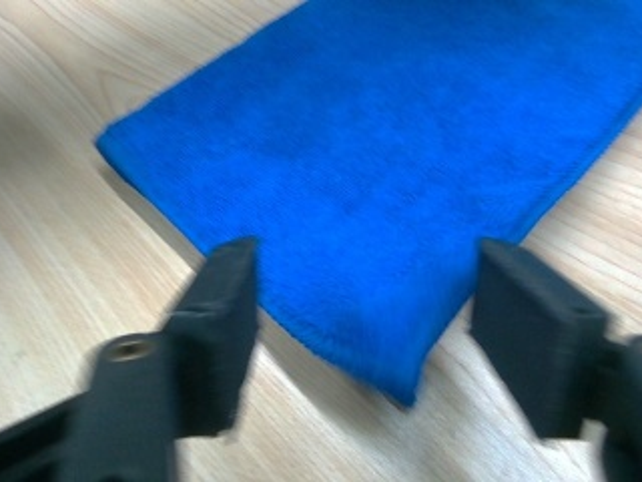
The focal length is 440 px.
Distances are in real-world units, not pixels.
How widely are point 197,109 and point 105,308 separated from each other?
0.09 m

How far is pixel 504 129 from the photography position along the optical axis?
0.17 m

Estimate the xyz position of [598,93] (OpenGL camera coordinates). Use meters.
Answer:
(0.112, 0.059, -0.172)

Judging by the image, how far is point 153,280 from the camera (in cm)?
15.4

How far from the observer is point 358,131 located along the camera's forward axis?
6.77 inches

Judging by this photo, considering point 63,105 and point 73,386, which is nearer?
point 73,386

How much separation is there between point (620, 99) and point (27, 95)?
0.859 ft

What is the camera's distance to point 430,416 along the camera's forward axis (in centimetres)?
12.3

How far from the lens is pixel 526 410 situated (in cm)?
7.7

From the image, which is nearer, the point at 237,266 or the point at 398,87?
the point at 237,266

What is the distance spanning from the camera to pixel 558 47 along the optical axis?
186 millimetres

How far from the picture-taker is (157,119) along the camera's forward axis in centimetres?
18.5

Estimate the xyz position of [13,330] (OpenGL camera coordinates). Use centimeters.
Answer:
(-10.4, -3.0, -14.9)

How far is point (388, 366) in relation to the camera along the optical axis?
0.11 m

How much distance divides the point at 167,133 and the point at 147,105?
0.068ft

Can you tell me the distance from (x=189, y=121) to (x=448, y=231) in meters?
0.12

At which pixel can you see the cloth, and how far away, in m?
[386,171], 0.161 m

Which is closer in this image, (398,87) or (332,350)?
(332,350)
